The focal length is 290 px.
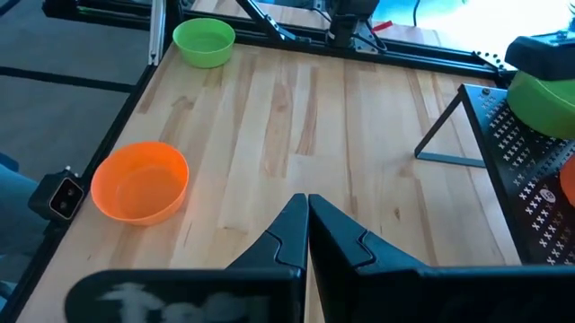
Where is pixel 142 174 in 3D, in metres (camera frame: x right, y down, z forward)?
(-0.210, 0.019, 0.429)

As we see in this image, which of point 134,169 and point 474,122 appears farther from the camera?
point 134,169

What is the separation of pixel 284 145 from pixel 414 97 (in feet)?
1.004

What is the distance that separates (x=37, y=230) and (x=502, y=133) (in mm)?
652

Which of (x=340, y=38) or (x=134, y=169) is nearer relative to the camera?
(x=134, y=169)

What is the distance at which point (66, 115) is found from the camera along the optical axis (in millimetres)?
1454

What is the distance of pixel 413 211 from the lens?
1.457 feet

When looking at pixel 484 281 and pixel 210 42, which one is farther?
pixel 210 42

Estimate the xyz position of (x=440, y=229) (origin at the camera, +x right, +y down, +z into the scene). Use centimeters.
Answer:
(23.1, 10.1, 43.1)

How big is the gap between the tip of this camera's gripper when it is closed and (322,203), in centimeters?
1.4

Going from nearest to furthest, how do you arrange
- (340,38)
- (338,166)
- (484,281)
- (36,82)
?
1. (484,281)
2. (338,166)
3. (340,38)
4. (36,82)

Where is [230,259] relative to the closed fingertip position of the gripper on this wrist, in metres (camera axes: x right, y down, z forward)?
(-0.081, 0.108, 0.266)

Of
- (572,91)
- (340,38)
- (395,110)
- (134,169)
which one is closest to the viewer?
(572,91)

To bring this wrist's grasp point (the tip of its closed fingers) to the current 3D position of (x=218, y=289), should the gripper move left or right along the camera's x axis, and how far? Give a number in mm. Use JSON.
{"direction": "left", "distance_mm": 18}

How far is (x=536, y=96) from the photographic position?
12.75 inches

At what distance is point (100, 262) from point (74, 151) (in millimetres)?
1245

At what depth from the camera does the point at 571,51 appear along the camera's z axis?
19.3cm

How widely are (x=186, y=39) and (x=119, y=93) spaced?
1196 mm

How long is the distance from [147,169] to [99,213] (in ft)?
0.284

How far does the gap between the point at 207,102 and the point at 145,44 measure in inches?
8.64

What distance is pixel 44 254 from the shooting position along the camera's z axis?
0.350 metres

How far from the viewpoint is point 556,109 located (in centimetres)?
31.1

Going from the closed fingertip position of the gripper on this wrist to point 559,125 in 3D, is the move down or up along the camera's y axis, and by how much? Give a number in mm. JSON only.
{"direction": "up", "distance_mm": 59}

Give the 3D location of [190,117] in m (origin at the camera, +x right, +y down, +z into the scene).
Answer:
(-0.164, -0.075, 0.504)

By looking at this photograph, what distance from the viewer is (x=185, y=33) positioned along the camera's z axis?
606 mm

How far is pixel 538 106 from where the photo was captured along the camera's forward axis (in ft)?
1.070

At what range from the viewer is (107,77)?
1.639m
